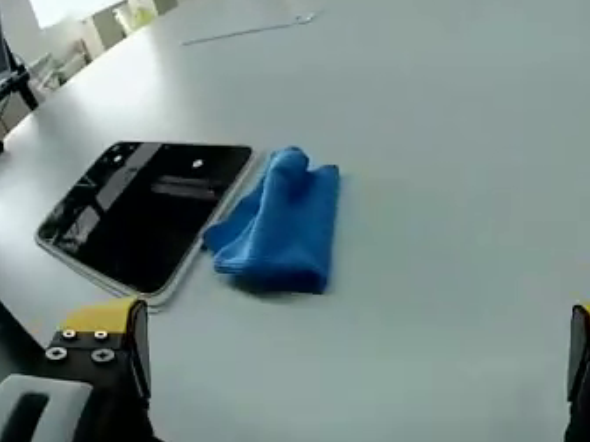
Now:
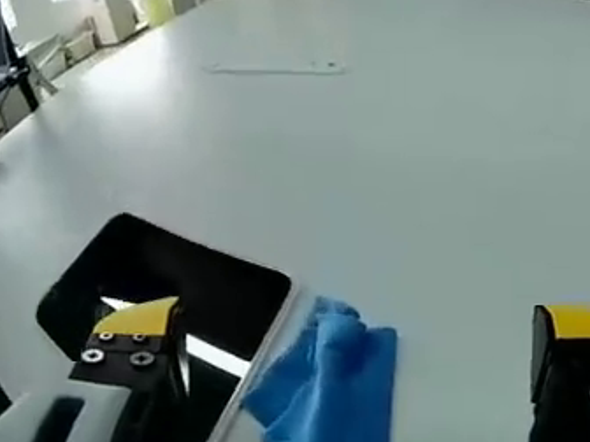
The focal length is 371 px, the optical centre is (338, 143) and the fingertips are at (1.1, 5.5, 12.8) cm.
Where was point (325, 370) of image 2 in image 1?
[270, 191]
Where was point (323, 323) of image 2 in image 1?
[273, 160]
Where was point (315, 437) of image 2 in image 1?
[255, 245]
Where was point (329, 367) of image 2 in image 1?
[273, 188]
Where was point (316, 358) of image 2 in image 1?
[265, 187]
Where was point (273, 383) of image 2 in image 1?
[229, 221]
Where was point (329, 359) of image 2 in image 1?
[273, 181]
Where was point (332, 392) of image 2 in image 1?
[275, 209]
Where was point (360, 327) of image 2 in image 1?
[305, 159]
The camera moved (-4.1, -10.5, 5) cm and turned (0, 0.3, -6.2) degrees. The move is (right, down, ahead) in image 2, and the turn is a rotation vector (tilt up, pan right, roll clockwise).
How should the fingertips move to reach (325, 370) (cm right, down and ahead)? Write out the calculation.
In image 1: (270, 191)
Lens distortion: too large to triangulate
Depth ≈ 19.0 cm
Right of the camera ≈ -0.8 cm
Down from the camera ≈ 13.5 cm
From the fingertips = (right, down, depth) − fingertips = (-0.8, 13.5, 19.0) − (1.1, 5.5, 12.8) = (-1.9, 8.0, 6.2) cm
Between the fingers? no
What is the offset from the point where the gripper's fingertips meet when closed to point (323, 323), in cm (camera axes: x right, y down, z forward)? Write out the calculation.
In image 1: (273, 160)
Lens distortion: too large to triangulate
Depth ≈ 21.6 cm
Right of the camera ≈ -0.9 cm
Down from the camera ≈ 11.5 cm
From the fingertips = (right, down, depth) − fingertips = (-0.9, 11.5, 21.6) − (1.1, 5.5, 12.8) = (-2.0, 6.0, 8.8) cm
Between the fingers? no
